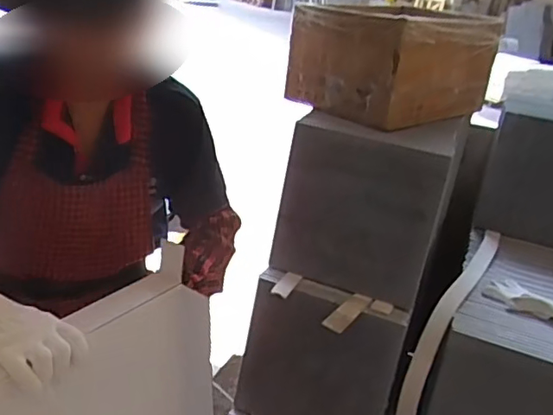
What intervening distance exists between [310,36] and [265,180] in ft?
1.973

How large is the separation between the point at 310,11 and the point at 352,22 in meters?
0.117

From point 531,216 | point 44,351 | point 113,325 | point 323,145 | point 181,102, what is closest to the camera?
point 44,351

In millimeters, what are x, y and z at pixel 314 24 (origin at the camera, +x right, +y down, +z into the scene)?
(82, -391, 1197)

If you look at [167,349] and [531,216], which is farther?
[531,216]

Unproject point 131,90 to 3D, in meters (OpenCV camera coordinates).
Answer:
(-0.231, -0.187, 0.889)

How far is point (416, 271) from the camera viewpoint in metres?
1.125

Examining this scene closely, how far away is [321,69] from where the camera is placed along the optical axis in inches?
46.78

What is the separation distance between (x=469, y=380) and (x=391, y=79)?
59.1 centimetres

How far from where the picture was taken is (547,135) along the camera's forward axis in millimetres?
1403

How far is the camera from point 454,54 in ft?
3.980

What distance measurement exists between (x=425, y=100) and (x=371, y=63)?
0.591 feet

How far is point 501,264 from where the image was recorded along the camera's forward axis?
1291 millimetres

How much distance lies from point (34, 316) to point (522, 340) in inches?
32.78

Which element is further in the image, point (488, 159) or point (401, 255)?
point (488, 159)

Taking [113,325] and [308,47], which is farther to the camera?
[308,47]

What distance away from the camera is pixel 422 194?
1075 mm

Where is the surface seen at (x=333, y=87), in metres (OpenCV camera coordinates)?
(0.121, -0.253, 1.184)

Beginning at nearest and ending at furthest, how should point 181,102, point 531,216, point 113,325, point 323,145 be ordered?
1. point 113,325
2. point 181,102
3. point 323,145
4. point 531,216

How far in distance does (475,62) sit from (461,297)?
0.554m

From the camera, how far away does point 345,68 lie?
1161 mm

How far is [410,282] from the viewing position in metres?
1.133

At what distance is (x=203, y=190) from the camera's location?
0.973 m
